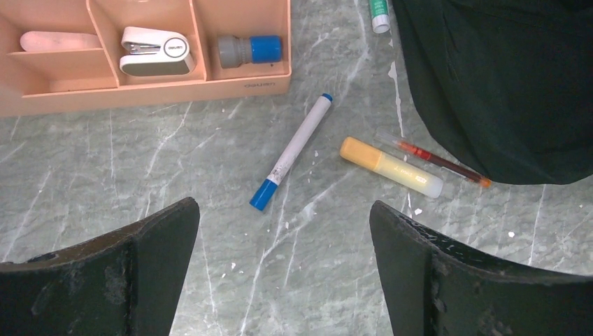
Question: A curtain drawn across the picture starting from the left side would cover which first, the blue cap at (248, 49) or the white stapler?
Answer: the white stapler

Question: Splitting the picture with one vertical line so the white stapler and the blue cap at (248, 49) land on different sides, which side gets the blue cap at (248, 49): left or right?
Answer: right

